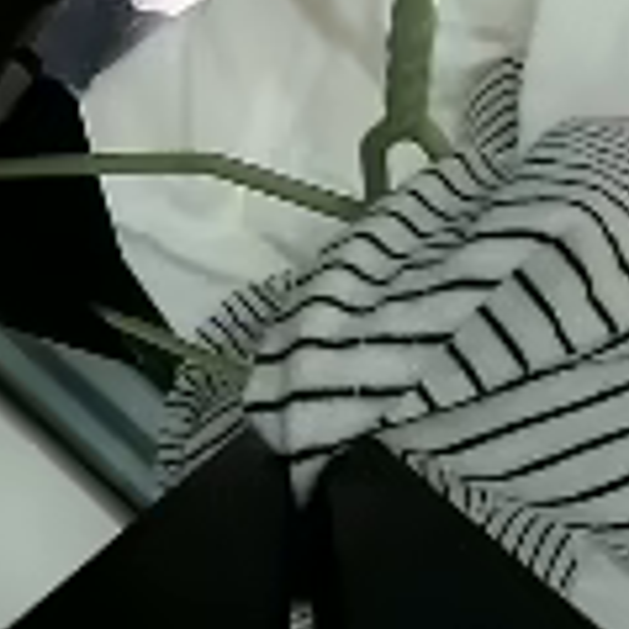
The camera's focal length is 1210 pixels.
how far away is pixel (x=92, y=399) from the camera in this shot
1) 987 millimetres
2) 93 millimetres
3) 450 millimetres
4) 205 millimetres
3
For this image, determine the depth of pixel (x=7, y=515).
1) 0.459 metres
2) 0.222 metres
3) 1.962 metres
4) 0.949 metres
1
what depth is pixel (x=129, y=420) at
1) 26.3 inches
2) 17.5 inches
2
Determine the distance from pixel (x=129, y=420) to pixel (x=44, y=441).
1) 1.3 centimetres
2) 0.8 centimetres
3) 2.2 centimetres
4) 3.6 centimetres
4
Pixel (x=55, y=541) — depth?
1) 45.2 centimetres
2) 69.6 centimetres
1
